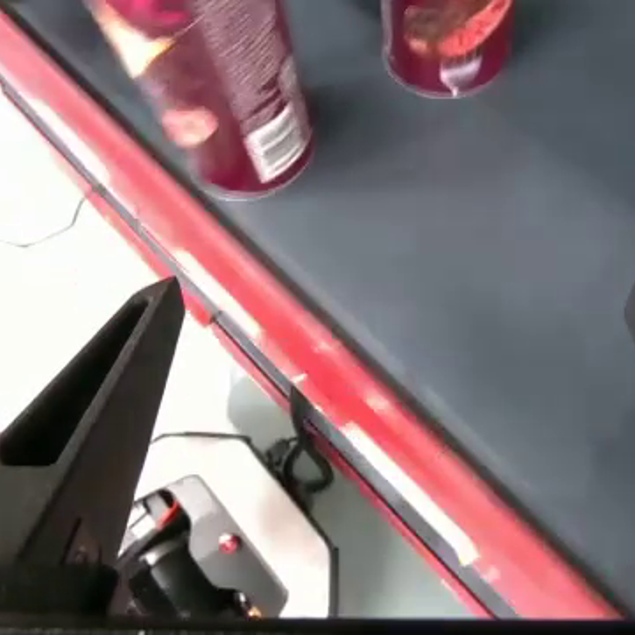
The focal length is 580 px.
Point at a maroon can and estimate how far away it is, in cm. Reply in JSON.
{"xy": [448, 36], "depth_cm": 25.2}
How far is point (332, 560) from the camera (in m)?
0.891
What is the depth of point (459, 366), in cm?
24.3
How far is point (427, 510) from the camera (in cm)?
25.3
